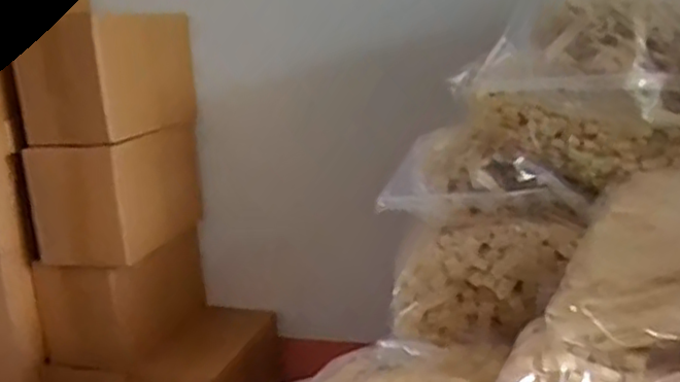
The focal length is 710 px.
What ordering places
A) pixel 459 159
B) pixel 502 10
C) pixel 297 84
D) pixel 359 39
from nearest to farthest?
pixel 502 10 < pixel 459 159 < pixel 359 39 < pixel 297 84

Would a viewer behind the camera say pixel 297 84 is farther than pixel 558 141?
Yes

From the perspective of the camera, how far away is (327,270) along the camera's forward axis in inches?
68.97

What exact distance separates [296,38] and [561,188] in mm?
629

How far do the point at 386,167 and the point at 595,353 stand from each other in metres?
0.724

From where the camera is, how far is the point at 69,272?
55.60 inches

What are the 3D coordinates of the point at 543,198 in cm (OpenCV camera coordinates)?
(30.6, 1.1, 107.0)

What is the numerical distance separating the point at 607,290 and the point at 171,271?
3.275 feet

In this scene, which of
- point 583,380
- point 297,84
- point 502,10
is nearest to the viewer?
point 583,380

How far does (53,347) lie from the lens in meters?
1.470

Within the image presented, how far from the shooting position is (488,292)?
105.4 centimetres

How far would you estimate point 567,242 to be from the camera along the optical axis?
1026 mm

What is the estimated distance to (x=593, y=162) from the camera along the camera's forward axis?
1071 millimetres

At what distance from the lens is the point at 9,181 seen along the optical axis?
1.381 metres

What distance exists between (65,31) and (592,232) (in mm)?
976

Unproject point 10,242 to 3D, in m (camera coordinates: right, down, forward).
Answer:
(-0.646, 0.101, 1.396)

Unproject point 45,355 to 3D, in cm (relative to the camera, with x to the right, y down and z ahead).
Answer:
(-61.3, 34.3, 148.2)

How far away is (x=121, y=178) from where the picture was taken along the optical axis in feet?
4.448

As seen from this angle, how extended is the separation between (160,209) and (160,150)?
0.126m

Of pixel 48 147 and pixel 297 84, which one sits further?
pixel 297 84

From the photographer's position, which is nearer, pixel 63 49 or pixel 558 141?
pixel 558 141

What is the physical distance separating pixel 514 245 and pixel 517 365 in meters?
0.300

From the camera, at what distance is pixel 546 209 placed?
108.3 cm
